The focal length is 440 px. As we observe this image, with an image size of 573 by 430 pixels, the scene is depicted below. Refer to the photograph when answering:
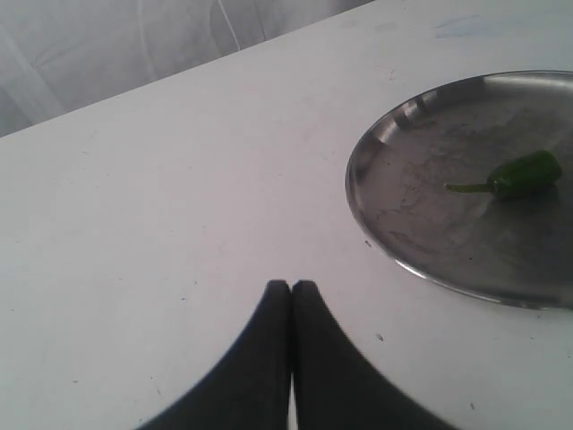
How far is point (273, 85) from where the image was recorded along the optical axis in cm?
55.0

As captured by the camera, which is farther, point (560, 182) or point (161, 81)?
point (161, 81)

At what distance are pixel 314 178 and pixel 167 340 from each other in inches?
6.76

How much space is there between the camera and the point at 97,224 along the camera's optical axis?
15.63 inches

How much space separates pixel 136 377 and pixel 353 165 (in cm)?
21.2

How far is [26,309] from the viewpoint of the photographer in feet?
1.08

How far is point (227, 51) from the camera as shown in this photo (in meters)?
0.73

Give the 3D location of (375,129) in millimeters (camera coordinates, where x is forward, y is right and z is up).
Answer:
(379, 78, 56)

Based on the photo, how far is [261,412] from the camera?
0.06 meters

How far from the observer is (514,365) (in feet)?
0.69

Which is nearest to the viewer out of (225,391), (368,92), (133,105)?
(225,391)

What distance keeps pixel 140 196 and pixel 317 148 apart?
173 mm

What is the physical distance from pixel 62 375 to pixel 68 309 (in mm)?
57

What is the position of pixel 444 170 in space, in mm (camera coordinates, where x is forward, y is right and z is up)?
(328, 118, 18)

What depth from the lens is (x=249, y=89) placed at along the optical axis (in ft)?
1.84

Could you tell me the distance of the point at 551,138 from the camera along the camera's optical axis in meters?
0.33

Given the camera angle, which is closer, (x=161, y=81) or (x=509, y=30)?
(x=509, y=30)

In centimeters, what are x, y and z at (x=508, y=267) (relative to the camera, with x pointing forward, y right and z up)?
(24.8, 12.4, -4.0)

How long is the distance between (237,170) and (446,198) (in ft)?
0.62

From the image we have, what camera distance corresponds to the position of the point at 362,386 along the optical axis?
0.230 feet

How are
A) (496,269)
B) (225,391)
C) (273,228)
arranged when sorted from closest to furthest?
(225,391), (496,269), (273,228)

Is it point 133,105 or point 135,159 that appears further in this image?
point 133,105

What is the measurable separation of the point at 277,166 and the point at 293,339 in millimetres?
314
